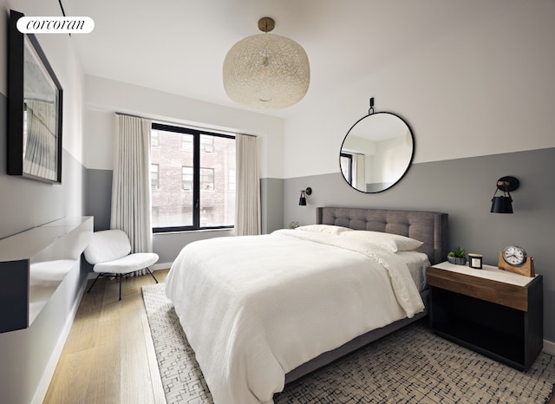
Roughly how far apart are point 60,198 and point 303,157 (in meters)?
3.51

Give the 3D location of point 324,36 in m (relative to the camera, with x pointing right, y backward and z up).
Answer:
(0.49, -2.53, 1.70)

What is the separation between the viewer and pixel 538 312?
1.91m

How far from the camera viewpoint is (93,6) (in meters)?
2.16

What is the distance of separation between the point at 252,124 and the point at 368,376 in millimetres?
4149

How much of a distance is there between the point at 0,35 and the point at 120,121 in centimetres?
288

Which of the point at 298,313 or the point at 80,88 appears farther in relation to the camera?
the point at 80,88

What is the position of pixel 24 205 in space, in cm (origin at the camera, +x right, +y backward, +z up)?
(-133, -130, -2)

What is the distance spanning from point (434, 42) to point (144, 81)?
3.68m

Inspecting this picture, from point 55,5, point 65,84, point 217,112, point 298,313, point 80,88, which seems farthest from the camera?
point 217,112

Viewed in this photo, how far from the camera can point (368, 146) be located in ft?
10.9

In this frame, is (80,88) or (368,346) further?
(80,88)

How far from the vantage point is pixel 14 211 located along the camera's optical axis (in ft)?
3.85

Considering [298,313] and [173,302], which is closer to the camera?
[298,313]

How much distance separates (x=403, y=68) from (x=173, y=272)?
3.49 metres

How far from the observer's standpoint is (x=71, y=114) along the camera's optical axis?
2459 mm

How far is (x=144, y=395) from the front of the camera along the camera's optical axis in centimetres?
154

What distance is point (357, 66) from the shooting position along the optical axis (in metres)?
3.08

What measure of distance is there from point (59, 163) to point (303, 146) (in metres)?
3.52

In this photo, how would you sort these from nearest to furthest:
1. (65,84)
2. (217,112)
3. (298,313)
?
(298,313) → (65,84) → (217,112)

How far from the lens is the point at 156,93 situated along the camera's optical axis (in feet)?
12.4

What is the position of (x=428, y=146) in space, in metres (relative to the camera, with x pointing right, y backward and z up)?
(1.66, -2.71, 0.61)

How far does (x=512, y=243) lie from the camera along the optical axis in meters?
2.14
